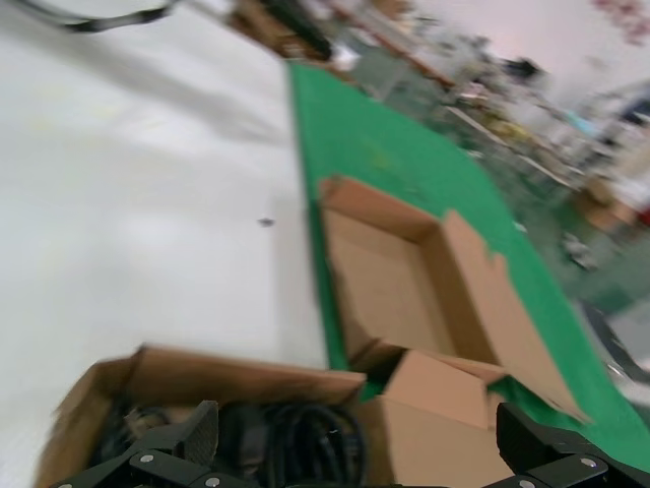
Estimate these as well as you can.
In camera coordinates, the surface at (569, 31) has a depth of 14.4 feet.
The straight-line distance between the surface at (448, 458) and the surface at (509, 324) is 1.0 feet.
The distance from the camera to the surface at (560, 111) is 14.9 feet.
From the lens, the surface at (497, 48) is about 14.8 feet away.
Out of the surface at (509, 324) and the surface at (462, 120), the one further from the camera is the surface at (462, 120).
